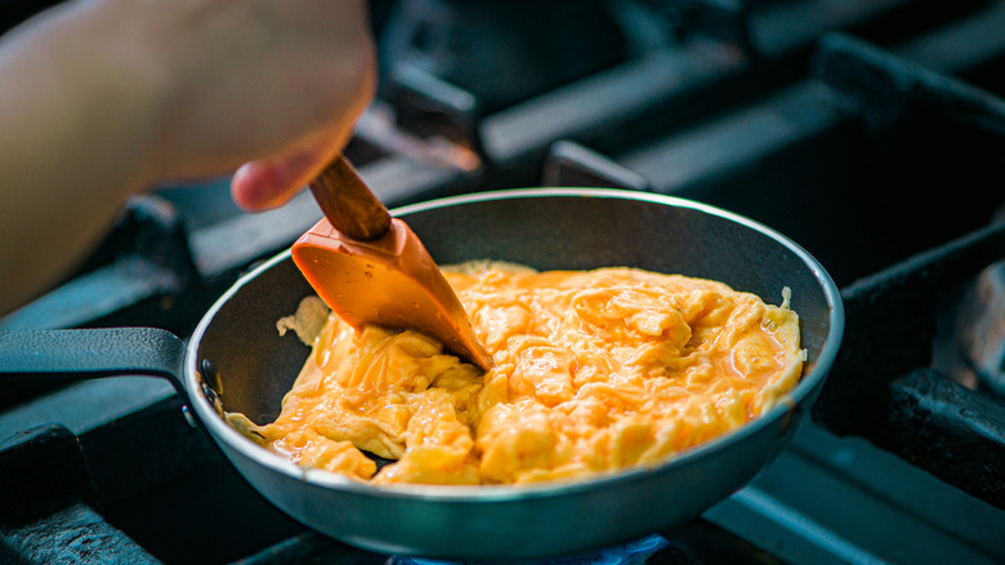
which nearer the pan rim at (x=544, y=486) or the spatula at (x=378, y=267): pan rim
